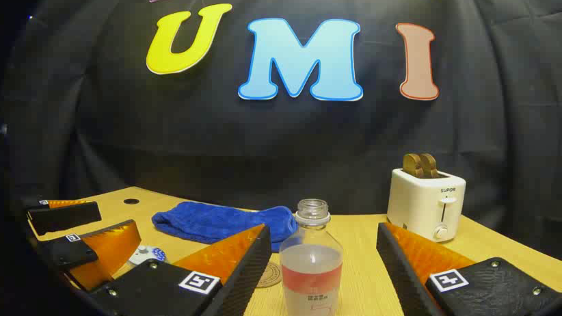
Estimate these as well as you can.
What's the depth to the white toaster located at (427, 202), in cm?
29.5 centimetres.
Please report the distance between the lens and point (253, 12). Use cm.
52.1 centimetres.
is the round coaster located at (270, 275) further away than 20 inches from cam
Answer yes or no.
No.
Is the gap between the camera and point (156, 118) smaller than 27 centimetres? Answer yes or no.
No.
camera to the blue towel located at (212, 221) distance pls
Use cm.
41.1 centimetres.
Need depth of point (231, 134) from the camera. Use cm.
56.1 centimetres.
